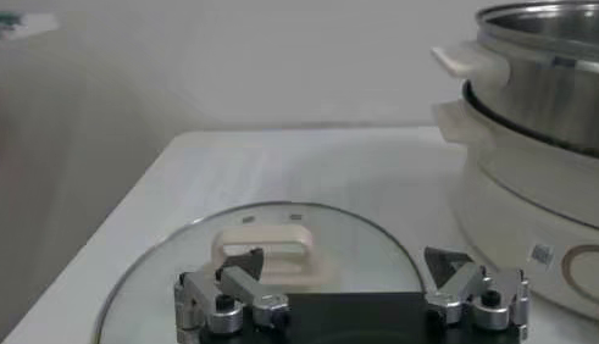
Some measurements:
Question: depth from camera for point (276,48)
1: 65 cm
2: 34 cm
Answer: 1

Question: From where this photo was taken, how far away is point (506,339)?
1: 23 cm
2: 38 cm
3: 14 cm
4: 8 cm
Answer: 3

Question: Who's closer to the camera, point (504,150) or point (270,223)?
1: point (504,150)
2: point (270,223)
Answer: 1

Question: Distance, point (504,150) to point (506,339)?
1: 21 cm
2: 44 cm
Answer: 1

